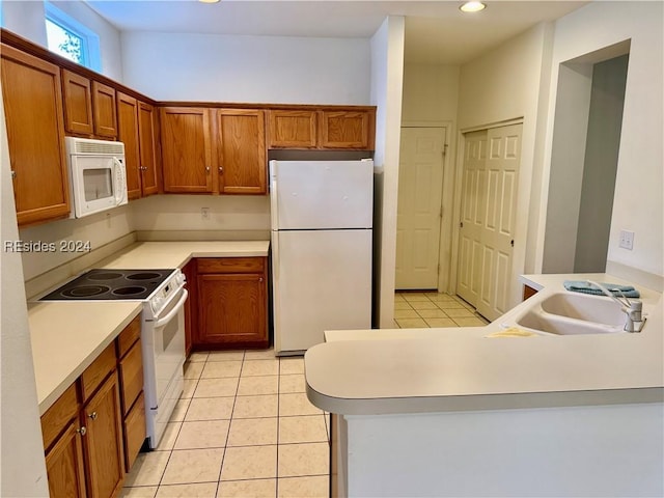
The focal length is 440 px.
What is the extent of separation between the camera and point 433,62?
4.66 metres

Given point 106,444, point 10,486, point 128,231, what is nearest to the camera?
point 10,486

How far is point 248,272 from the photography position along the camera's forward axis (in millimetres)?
3600

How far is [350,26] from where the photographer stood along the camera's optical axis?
138 inches

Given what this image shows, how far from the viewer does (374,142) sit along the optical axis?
382 centimetres

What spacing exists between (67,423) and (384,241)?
255 cm

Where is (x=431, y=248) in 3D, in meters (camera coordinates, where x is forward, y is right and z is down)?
(5.25, 1.17, -0.01)

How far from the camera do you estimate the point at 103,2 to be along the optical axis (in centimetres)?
302

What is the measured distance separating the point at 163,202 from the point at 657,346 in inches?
148

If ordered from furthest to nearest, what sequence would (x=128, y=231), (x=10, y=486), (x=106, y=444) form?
(x=128, y=231) > (x=106, y=444) > (x=10, y=486)

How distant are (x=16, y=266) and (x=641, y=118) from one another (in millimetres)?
2975

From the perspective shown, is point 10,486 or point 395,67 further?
point 395,67

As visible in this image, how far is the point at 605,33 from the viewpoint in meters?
2.76

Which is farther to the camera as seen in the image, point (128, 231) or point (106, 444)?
point (128, 231)

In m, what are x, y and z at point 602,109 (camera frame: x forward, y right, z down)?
(3.42, 2.09, -1.08)

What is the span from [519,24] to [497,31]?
0.75ft

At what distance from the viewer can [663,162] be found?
93.4 inches

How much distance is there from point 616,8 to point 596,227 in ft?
5.59

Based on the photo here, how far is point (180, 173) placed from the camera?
12.2 ft

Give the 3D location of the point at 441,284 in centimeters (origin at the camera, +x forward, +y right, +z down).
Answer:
(533, 132, 43)

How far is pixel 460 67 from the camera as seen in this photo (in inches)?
189

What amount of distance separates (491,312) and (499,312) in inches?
7.0
